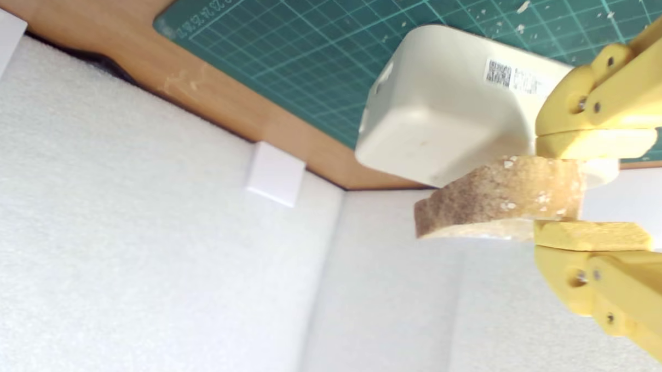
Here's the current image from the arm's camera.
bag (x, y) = not visible
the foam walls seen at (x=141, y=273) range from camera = 0.443 m
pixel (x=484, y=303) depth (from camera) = 0.440 m
